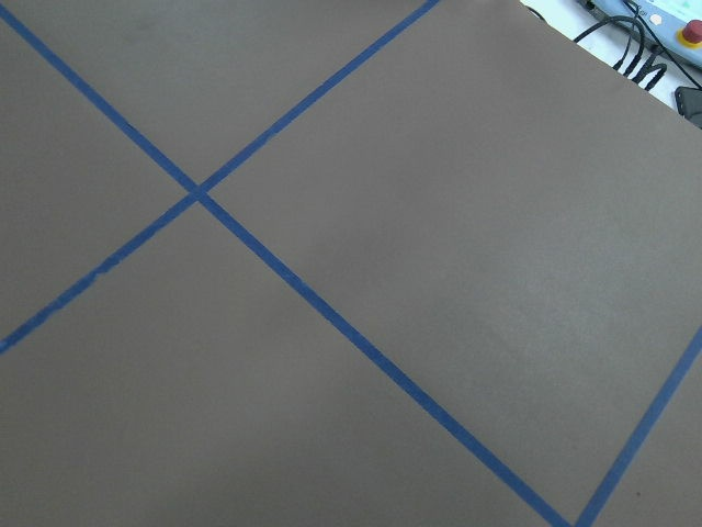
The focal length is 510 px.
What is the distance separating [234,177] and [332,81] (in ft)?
0.459

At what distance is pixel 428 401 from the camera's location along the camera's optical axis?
385 millimetres

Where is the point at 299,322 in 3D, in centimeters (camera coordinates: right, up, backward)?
(-4.1, -4.8, -40.0)

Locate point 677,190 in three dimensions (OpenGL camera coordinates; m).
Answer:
(0.307, 0.067, -0.478)

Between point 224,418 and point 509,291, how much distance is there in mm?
248

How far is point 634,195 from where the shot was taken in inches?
18.58

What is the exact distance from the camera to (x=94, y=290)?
1.295 feet

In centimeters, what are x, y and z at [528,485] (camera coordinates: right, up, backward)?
(12.8, -16.3, -36.8)

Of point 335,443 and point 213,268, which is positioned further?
point 213,268

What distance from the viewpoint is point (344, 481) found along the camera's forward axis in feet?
1.177

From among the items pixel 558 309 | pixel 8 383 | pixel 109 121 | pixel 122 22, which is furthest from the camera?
pixel 122 22

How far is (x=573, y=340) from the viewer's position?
0.413 m

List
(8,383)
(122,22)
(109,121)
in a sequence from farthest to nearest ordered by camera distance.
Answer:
(122,22)
(109,121)
(8,383)

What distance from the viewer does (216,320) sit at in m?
0.394

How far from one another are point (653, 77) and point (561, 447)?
0.466 meters

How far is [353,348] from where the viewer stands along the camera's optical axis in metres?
0.395

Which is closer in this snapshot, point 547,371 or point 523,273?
point 547,371

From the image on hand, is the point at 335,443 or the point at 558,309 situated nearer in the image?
the point at 335,443

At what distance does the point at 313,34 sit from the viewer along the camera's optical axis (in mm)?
512

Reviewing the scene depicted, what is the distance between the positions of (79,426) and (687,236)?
1.727 feet

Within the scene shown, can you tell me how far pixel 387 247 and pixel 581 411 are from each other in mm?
199

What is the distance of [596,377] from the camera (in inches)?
15.87

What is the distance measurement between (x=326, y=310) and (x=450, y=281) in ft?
0.350
